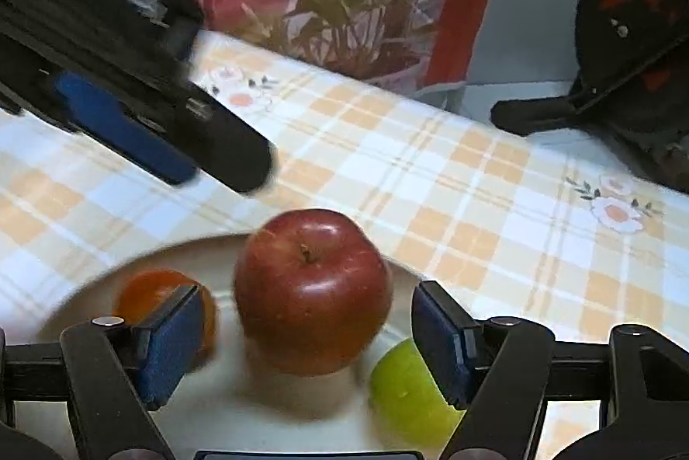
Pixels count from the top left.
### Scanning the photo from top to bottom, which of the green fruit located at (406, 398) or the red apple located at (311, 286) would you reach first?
the red apple

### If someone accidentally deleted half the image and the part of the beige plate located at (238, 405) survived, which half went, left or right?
right

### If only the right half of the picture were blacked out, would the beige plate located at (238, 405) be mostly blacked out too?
no

